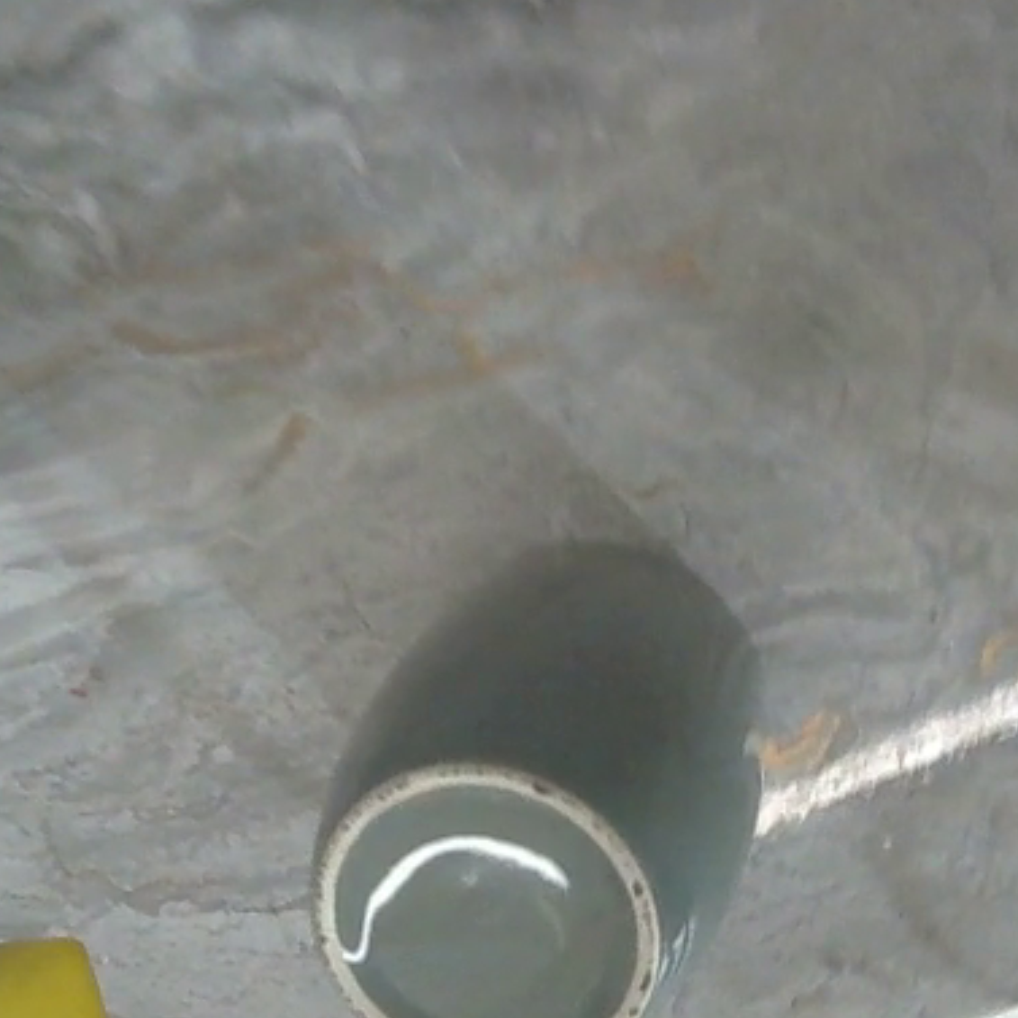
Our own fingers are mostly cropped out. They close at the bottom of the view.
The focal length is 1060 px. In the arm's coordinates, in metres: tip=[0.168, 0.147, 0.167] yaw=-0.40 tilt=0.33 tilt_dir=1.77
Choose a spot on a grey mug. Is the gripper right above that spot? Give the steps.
Grey mug: at (541, 830)
Spot straight below the gripper: (743, 627)
Error right in the image ≈ -0.021 m
Error up in the image ≈ -0.007 m
Image right, in the arm's axes = (cos(yaw), sin(yaw)) = (cos(-0.40), sin(-0.40)) = (0.921, -0.389)
Image up, in the arm's axes = (-sin(yaw), cos(yaw)) = (0.389, 0.921)
Move = error right * image right + error up * image up = -0.021 * (0.921, -0.389) + (-0.007) * (0.389, 0.921) = (-0.022, 0.002) m
Goal = tip + move = (0.168, 0.147) + (-0.022, 0.002) = (0.146, 0.149) m
Length of the move = sqrt((-0.022)^2 + 0.002^2) = 0.022 m
Lined up (within 0.02 m)? 0.022 >= 0.02, so no
